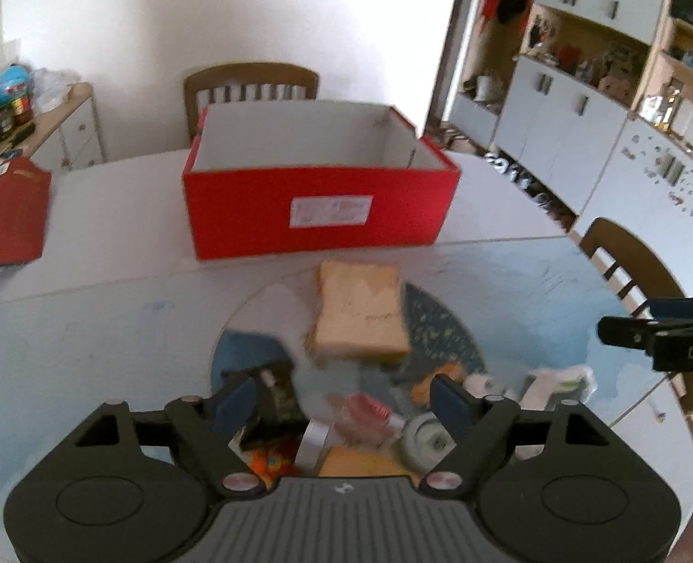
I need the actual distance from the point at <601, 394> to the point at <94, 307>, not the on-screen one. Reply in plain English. Close to 546 mm.
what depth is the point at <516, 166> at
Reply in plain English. Maybe 2311 mm.
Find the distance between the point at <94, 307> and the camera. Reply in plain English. Roughly 283 mm.
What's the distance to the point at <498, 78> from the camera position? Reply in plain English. 2366 mm, roughly.
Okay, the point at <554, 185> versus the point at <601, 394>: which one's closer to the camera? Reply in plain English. It looks like the point at <601, 394> is nearer.
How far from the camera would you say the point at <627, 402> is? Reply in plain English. Around 283 mm.
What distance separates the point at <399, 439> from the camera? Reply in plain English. About 244 mm.
